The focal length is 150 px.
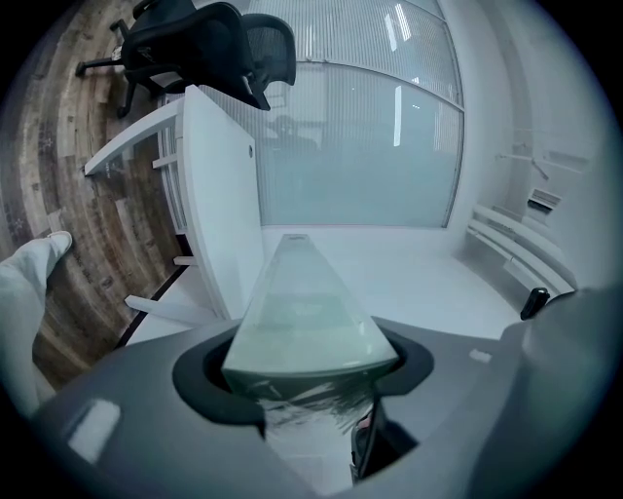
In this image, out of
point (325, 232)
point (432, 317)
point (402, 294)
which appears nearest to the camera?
point (432, 317)

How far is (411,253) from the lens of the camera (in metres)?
1.17

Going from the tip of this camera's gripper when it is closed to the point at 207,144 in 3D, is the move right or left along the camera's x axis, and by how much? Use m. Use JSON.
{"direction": "left", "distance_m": 0.307}

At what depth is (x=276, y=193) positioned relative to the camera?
886 millimetres

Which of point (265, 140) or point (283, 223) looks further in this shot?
point (283, 223)

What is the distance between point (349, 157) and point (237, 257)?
850 millimetres

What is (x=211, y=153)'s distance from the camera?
1.163 ft

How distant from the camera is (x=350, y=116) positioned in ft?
2.27

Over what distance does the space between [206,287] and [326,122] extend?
102.0 cm

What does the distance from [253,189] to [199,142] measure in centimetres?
50.8

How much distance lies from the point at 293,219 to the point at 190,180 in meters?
0.71

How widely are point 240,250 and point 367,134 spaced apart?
3.241 ft

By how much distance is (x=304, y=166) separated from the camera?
0.82 meters

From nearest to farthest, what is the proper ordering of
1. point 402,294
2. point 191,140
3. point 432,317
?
point 191,140
point 432,317
point 402,294

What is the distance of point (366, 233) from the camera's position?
1.05m

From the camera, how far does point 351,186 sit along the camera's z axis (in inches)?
35.32

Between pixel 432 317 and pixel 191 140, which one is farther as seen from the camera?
pixel 432 317

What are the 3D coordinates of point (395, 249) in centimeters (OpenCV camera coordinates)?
(72.0, 2.0, 113.7)

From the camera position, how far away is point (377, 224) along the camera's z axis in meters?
1.04

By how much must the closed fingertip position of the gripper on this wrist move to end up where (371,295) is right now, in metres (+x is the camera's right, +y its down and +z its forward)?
(0.348, 0.228, 0.688)

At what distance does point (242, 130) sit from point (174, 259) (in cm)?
104.7

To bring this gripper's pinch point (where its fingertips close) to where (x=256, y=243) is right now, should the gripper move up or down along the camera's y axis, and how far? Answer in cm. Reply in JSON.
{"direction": "up", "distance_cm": 8.0}

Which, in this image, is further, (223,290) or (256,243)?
(256,243)

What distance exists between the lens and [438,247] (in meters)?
1.17

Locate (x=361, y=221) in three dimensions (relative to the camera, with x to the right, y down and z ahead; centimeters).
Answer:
(37.0, -18.7, 101.7)

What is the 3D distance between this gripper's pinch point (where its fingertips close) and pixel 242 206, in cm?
67.3

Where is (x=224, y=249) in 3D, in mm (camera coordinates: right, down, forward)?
(-302, 5, 474)
